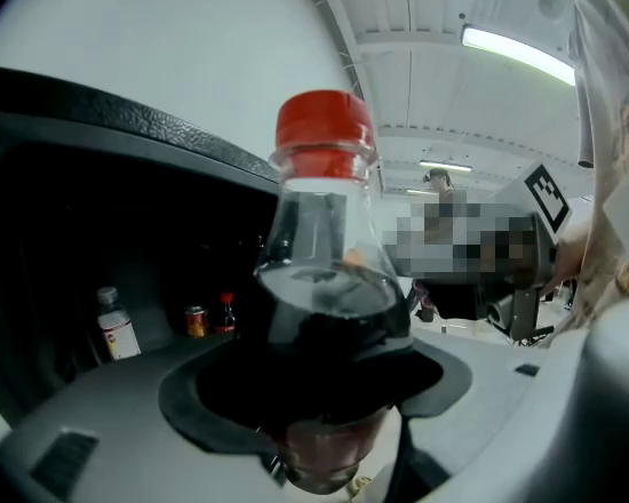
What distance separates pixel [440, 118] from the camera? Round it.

1.9 m.

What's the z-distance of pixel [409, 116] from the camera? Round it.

2.1 m or so.

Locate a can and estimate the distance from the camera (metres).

[193, 320], 0.3 m

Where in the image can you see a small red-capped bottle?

[224, 311]

